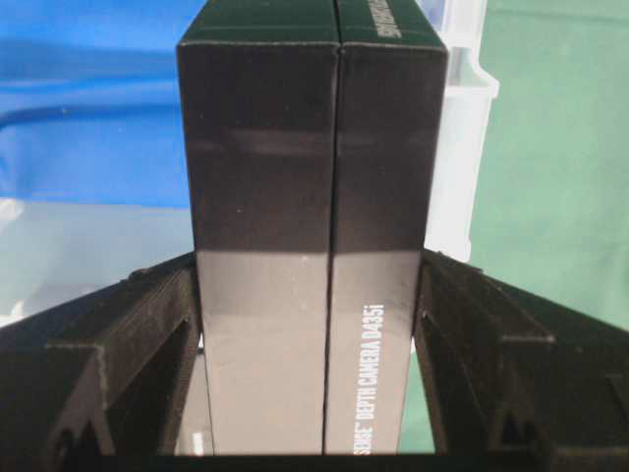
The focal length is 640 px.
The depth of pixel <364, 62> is 12 centimeters.
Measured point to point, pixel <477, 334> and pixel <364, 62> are 5 centimeters apart.
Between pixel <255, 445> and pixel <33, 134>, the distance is 31 centimeters.
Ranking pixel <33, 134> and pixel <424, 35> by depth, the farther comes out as pixel <33, 134>.
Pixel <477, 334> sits 10 centimeters from the camera.
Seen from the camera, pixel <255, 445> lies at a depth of 17 centimeters.
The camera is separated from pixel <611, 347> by 9 centimeters.
